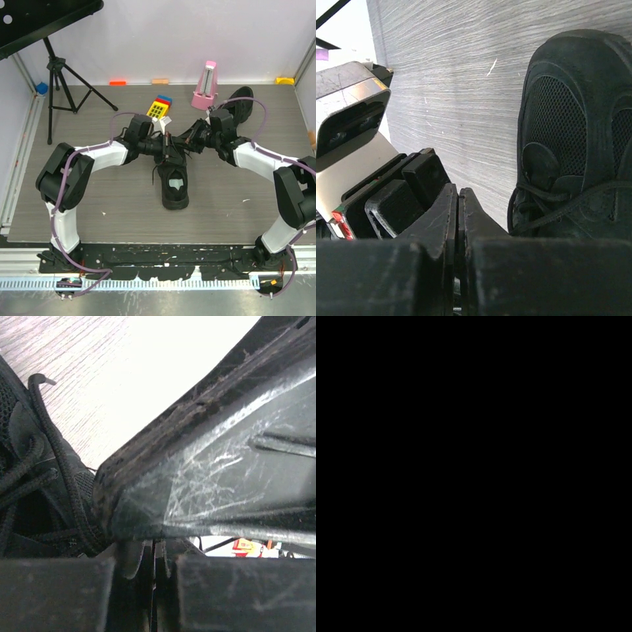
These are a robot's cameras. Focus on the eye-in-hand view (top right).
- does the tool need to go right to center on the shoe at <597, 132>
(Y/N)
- Y
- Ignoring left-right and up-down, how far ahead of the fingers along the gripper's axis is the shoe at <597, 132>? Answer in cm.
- 2.1 centimetres
